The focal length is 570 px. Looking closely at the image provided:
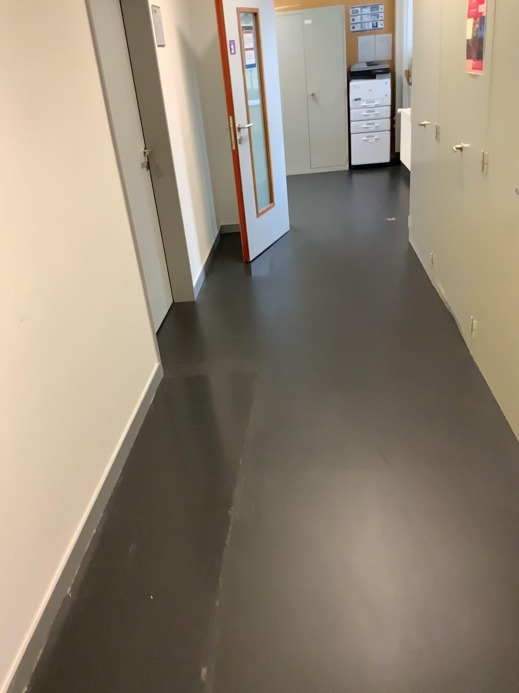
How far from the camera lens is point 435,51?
318 cm

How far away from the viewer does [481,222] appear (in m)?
2.59

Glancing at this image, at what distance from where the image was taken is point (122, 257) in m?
2.61

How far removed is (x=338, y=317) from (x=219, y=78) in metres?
2.17

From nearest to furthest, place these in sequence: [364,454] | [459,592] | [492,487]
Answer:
[459,592]
[492,487]
[364,454]

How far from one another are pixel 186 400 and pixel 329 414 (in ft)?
2.36

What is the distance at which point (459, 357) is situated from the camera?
2945mm

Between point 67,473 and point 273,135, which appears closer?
point 67,473

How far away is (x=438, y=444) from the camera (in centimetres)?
233

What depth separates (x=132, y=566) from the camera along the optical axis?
1.92 meters

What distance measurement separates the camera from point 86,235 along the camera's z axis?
7.18 feet

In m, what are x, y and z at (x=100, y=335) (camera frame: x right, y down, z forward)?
(-0.63, -0.01, 2.27)

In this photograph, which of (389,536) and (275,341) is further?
(275,341)

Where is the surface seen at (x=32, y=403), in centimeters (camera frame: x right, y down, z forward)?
(-67, 19, 170)

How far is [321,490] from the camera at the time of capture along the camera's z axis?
216 cm

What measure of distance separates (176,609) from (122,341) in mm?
1192

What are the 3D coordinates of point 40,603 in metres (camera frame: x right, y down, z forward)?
(-0.65, 0.79, 1.73)

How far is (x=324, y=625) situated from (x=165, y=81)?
3.30m

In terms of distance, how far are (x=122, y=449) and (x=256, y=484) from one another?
2.11ft

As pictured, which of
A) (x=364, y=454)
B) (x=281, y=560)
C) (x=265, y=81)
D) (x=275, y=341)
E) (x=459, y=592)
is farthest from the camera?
(x=265, y=81)

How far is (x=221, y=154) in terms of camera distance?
15.6 ft

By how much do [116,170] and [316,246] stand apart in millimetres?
2421

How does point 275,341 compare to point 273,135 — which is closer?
point 275,341
